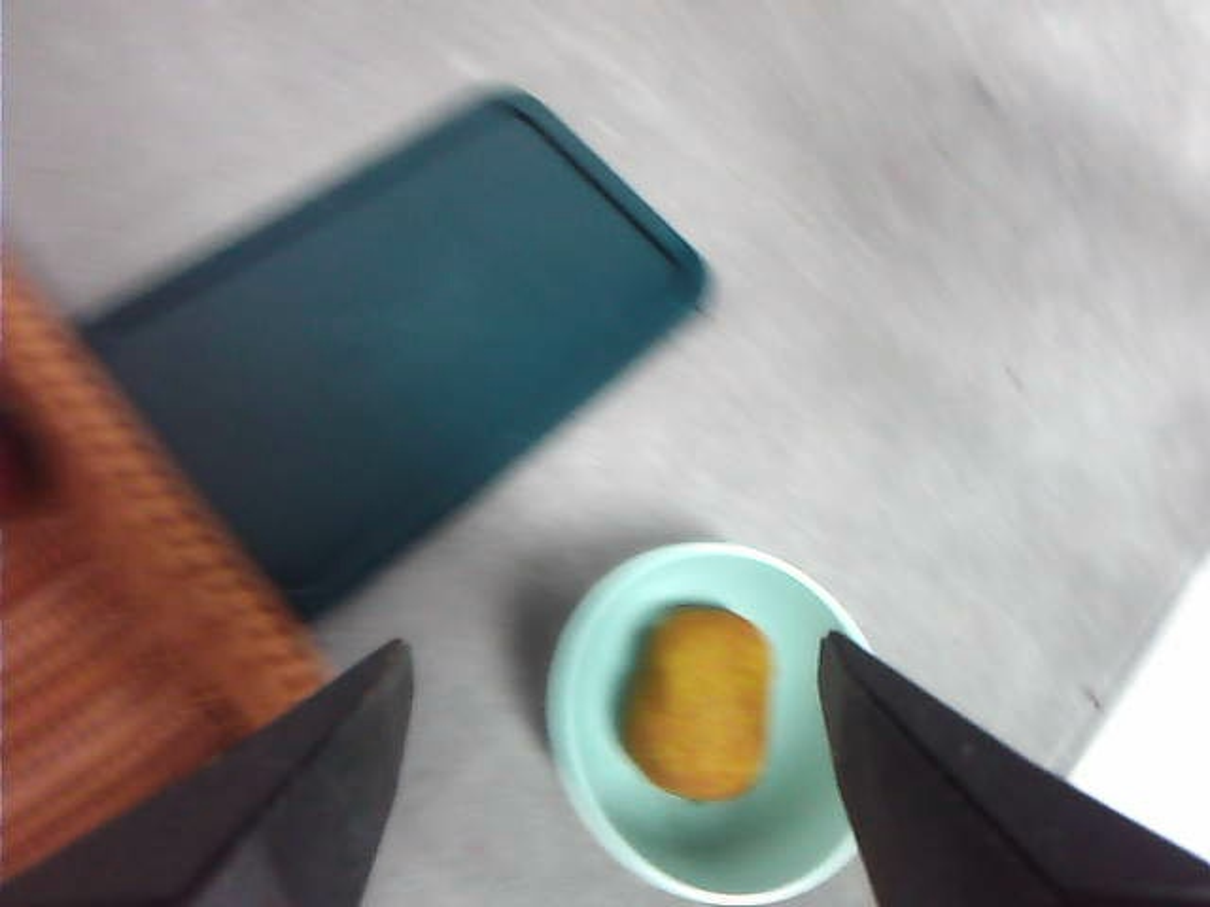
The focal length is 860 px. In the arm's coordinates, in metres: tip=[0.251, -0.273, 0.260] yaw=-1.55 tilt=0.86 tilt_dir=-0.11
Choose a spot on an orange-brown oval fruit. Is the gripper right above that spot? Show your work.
Orange-brown oval fruit: pixel (694, 718)
Where the gripper would land: (529, 819)
Gap right in the image ≈ 0.056 m
Gap up in the image ≈ 0.030 m
Image right, in the arm's axes = (cos(yaw), sin(yaw)) = (cos(-1.55), sin(-1.55)) = (0.021, -1.000)
Image up, in the arm's axes = (-sin(yaw), cos(yaw)) = (1.000, 0.021)
Move = gap right × image right + gap up × image up = 0.056 × (0.021, -1.000) + 0.030 × (1.000, 0.021) = (0.031, -0.055) m
Goal = tip + move = (0.251, -0.273) + (0.031, -0.055) = (0.282, -0.328) m
Length of the move = √(0.031² + (-0.055)²) = 0.063 m
Lined up (within 0.02 m)? 0.063 ≥ 0.02, so no
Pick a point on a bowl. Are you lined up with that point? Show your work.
Bowl: pixel (766, 845)
Where the gripper would land: (529, 819)
Gap right in the image ≈ 0.086 m
Gap up in the image ≈ -0.010 m
Image right, in the arm's axes = (cos(yaw), sin(yaw)) = (cos(-1.55), sin(-1.55)) = (0.021, -1.000)
Image up, in the arm's axes = (-sin(yaw), cos(yaw)) = (1.000, 0.021)
Move = gap right × image right + gap up × image up = 0.086 × (0.021, -1.000) + (-0.010) × (1.000, 0.021) = (-0.008, -0.086) m
Goal = tip + move = (0.251, -0.273) + (-0.008, -0.086) = (0.243, -0.359) m
Length of the move = √((-0.008)² + (-0.086)²) = 0.086 m
Lined up (within 0.02 m)? 0.086 ≥ 0.02, so no
